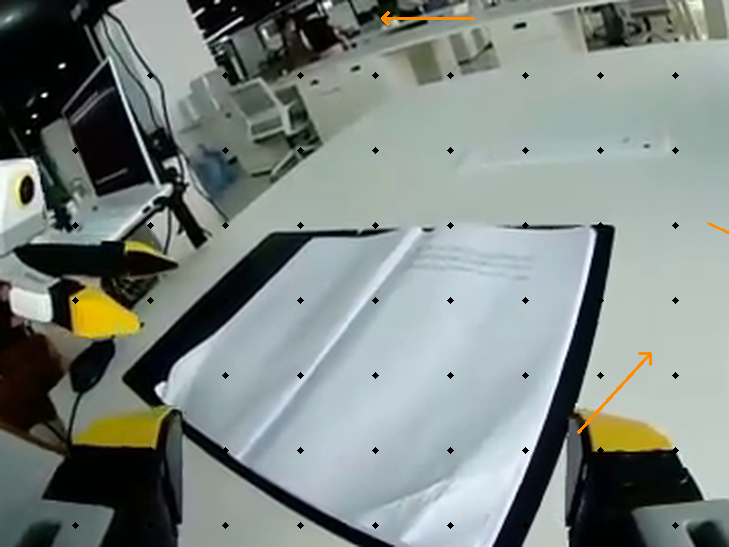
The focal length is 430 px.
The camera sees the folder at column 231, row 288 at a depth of fifty-five centimetres.
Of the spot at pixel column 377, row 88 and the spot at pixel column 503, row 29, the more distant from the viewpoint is the spot at pixel column 377, row 88.
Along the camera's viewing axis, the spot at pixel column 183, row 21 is three hundred ninety-six centimetres out.
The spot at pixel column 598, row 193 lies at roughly thirty-nine centimetres from the camera.
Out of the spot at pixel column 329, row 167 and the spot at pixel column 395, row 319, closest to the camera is the spot at pixel column 395, row 319.
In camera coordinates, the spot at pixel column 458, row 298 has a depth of thirty-four centimetres.
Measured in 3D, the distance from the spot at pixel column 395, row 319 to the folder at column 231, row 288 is twenty-eight centimetres.
